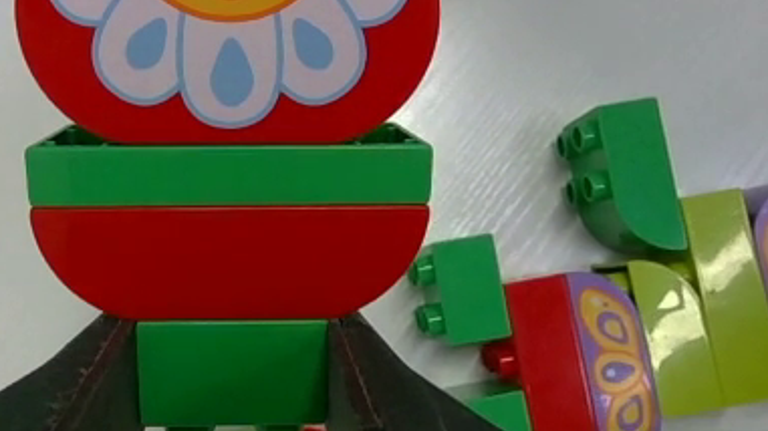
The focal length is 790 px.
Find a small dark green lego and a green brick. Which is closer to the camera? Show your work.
Small dark green lego: at (619, 190), depth ≈ 23.8 cm
Green brick: at (77, 170), depth ≈ 12.0 cm
Depths: 12.0 < 23.8
Closer to the camera: green brick
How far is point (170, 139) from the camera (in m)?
0.119
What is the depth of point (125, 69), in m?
0.116
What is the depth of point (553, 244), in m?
0.266
